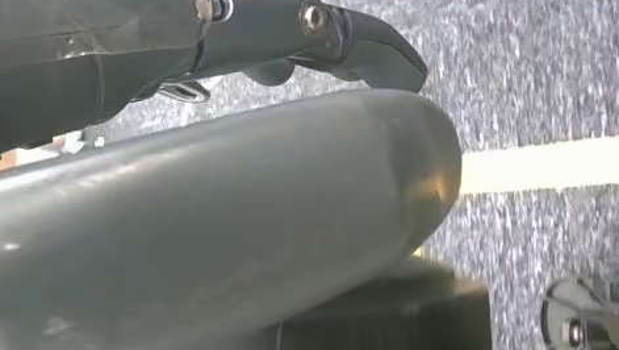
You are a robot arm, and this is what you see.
The camera sees pixel column 534, row 344 at a depth of 61 cm.
Seen from the camera, pixel column 497, row 225 lies at a depth of 65 cm.
From the viewpoint of this photo, pixel column 493, row 261 is 65 cm away.
